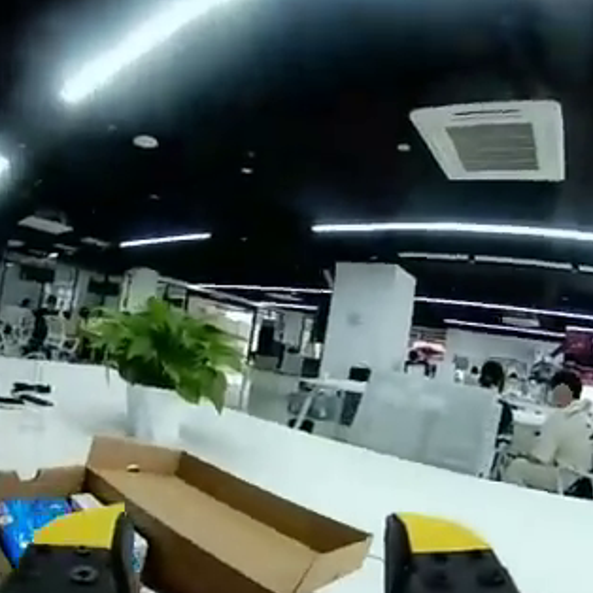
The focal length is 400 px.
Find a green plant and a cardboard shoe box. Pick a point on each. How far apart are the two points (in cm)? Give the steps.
Green plant: pixel (159, 348), depth ≈ 86.0 cm
Cardboard shoe box: pixel (235, 548), depth ≈ 32.0 cm
Gap in the image plane ≈ 24.6 cm
Depth gap = 86.0 - 32.0 = 54.0 cm
Distance = sqrt(gap in the image plane^2 + depth gap^2) = sqrt(24.6^2 + 54.0^2) = 59.3 cm
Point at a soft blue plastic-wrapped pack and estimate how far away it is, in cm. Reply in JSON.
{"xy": [16, 518], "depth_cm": 31.0}
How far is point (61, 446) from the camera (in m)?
0.704
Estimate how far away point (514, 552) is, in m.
0.460
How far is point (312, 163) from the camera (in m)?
3.059
